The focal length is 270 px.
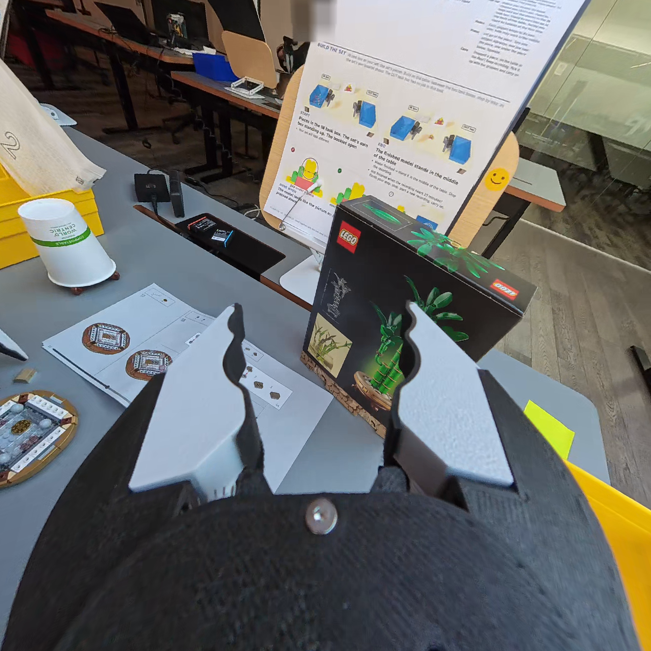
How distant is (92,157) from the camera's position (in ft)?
2.58

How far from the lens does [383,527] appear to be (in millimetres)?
49

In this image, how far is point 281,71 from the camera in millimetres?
1753

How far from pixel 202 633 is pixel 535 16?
1.683 ft

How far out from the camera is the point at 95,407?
34.5cm

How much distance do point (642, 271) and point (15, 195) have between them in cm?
484.3

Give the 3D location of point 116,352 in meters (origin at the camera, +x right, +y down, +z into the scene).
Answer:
(-0.305, 0.039, 0.398)

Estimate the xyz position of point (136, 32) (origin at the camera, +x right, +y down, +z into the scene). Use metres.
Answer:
(-1.228, -1.902, 1.775)

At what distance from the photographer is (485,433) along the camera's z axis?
0.226 ft

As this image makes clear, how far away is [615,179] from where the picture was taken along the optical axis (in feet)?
12.73

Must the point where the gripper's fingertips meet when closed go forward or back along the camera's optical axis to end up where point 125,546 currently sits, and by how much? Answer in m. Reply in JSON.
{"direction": "back", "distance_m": 0.104}

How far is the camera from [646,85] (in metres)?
2.50

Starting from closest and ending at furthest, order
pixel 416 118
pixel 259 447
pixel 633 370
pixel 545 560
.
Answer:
pixel 545 560
pixel 259 447
pixel 416 118
pixel 633 370

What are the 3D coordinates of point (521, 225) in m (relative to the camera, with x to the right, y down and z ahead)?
(2.332, -1.193, 3.253)

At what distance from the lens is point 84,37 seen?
2013 millimetres

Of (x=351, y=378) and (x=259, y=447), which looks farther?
(x=351, y=378)

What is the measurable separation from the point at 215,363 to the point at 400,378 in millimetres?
261

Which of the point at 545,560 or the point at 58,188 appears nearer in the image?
the point at 545,560

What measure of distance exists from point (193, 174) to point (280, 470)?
2.67 meters

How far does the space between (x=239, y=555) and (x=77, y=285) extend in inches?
22.19

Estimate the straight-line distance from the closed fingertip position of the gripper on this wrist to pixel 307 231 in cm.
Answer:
32.6

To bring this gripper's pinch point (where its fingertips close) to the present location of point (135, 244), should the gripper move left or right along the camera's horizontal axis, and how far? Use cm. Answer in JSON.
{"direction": "left", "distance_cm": 38.9}

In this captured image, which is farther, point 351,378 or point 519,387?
point 519,387

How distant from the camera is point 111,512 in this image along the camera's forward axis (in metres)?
0.05

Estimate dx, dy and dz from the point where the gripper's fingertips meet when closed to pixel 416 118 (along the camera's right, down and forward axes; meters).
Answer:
(0.116, -0.247, 0.191)

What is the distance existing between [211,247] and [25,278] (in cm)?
30.4

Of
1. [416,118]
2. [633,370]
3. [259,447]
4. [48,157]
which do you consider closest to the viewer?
[259,447]
